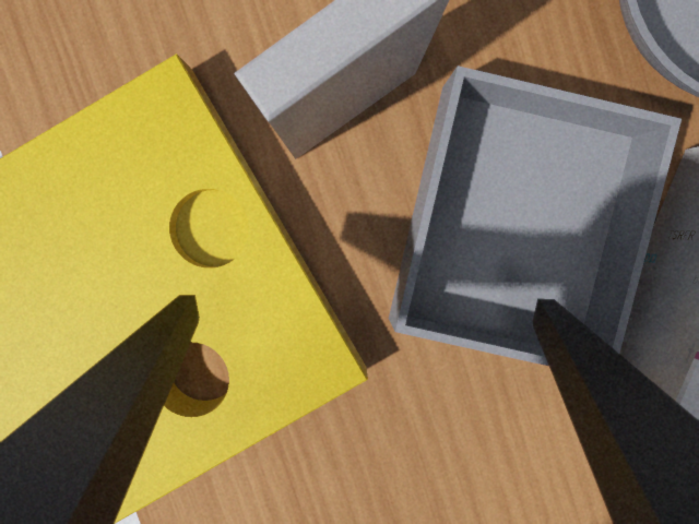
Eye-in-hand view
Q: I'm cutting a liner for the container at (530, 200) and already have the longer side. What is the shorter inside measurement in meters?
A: 0.060 m
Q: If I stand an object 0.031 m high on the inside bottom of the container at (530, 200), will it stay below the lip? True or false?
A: False
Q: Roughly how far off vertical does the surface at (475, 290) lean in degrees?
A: 90°
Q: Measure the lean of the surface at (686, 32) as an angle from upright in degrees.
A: 90°
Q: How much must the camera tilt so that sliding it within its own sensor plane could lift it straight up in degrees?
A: 86°
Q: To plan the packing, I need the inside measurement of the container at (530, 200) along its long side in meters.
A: 0.072 m
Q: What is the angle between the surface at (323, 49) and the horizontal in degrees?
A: 0°
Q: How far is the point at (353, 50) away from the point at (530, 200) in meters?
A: 0.087 m
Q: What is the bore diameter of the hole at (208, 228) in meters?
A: 0.024 m
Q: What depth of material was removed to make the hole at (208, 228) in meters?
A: 0.006 m
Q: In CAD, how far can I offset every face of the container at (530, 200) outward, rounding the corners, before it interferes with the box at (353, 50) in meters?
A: 0.010 m
